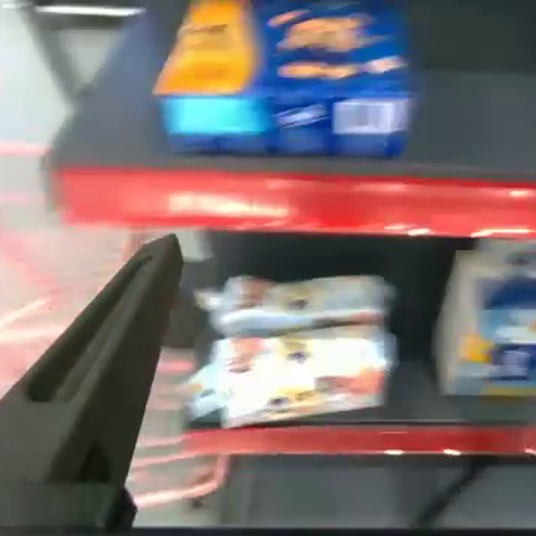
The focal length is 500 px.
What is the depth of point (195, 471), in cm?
100.3
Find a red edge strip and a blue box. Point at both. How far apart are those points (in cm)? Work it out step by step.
Red edge strip: at (146, 198), depth ≈ 34.2 cm
Blue box: at (285, 79), depth ≈ 31.1 cm
Difference across the image ≈ 12.2 cm
Depth difference = 34.2 - 31.1 = 3.1 cm
Total distance = √(difference across the image² + depth difference²) = √(12.2² + 3.1²) = 12.6 cm
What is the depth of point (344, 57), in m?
0.33
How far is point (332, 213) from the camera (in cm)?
34.0
